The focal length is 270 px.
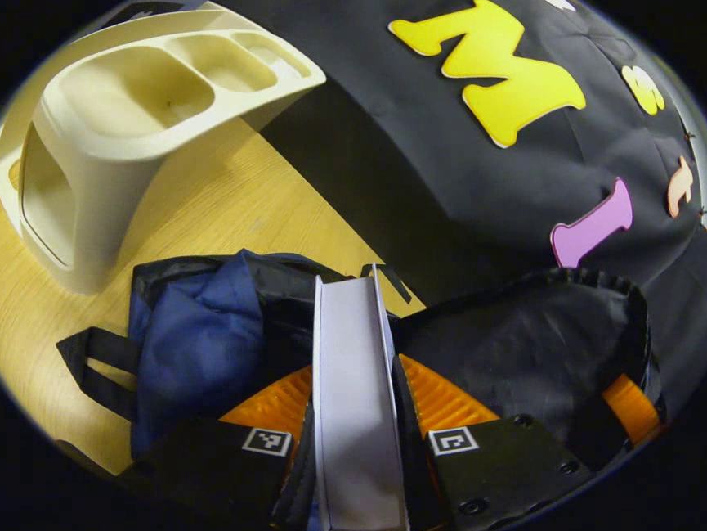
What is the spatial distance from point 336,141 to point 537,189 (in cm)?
40.6

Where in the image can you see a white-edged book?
[355, 345]

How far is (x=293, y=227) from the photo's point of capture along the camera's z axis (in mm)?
376

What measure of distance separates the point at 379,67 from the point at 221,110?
37.2 centimetres

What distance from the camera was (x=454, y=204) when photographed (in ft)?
1.485

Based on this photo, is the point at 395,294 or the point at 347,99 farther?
the point at 395,294

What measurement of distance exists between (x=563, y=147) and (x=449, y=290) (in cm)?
46.9

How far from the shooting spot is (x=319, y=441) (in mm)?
83

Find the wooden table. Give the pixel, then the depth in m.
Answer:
(221, 198), 0.276 m

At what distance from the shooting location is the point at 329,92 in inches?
13.61

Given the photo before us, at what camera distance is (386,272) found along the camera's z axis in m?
0.519

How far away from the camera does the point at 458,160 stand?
1.323 ft

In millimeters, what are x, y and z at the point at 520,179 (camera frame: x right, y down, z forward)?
(322, -186, 399)

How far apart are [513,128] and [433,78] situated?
0.590 ft

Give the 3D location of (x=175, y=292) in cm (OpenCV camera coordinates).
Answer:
(-11.3, 2.0, 13.5)

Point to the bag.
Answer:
(548, 345)

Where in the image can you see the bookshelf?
(106, 132)

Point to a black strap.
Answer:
(90,362)

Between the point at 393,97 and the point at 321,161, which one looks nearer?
the point at 393,97

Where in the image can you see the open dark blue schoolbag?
(196, 345)

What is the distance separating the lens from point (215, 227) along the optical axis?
0.254 m

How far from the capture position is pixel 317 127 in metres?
0.391

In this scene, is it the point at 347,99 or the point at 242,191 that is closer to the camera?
the point at 242,191
